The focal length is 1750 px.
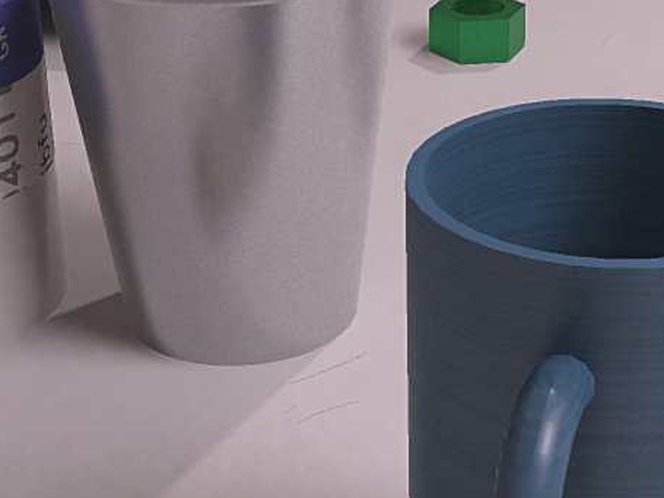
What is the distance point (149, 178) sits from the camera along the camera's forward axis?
0.43m

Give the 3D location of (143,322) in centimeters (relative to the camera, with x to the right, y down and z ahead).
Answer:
(-4.9, 1.9, 46.0)

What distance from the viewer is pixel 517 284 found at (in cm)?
26.8

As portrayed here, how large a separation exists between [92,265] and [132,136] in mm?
94

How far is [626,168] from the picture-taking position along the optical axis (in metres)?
0.33

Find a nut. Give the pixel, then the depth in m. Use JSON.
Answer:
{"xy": [477, 28], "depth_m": 0.641}

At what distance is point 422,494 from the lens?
30.7cm

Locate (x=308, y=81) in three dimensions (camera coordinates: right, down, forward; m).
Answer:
(-0.006, -0.040, 0.414)

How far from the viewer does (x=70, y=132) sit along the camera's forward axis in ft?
1.97

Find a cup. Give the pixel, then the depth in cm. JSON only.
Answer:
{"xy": [229, 114], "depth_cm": 41.3}

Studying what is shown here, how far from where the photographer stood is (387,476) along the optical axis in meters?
0.41

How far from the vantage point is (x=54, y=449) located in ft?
1.39

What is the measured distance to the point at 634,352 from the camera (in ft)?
0.88
